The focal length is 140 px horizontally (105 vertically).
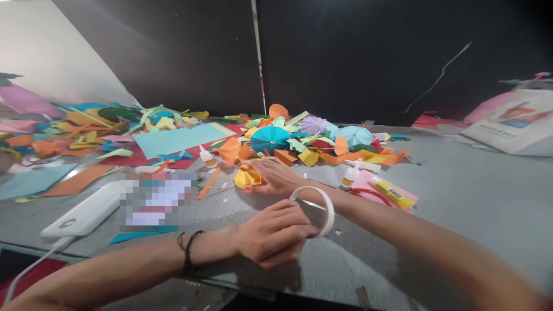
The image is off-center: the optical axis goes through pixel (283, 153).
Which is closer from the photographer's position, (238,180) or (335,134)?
(238,180)

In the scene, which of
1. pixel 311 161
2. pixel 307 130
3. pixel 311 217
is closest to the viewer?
pixel 311 217

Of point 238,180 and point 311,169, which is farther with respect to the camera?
point 311,169

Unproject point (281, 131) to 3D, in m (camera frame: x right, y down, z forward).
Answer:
(-0.006, -0.097, 0.463)

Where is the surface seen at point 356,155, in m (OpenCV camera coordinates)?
(0.247, 0.008, 0.471)

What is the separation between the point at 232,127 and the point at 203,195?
474mm

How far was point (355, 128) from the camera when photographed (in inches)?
21.37

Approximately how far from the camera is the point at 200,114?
822 mm

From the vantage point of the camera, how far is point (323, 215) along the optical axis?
303 millimetres

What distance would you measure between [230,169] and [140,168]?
0.836ft

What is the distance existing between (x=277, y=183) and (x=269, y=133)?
24.3 cm

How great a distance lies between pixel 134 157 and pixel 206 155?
1.030ft

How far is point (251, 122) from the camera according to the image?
67.9cm

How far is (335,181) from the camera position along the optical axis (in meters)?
0.397

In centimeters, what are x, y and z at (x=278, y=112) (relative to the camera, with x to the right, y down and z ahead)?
(-2.6, -27.7, 70.7)

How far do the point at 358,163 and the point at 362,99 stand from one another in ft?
4.953

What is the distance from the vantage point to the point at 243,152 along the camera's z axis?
42.6 cm

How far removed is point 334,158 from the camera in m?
0.440

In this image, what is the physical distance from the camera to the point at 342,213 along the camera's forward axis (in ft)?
0.768

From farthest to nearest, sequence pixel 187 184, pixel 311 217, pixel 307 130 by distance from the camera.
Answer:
pixel 307 130 → pixel 187 184 → pixel 311 217

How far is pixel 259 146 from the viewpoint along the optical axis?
1.498 feet

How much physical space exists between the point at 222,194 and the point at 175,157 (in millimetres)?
283

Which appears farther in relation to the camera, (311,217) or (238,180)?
(238,180)
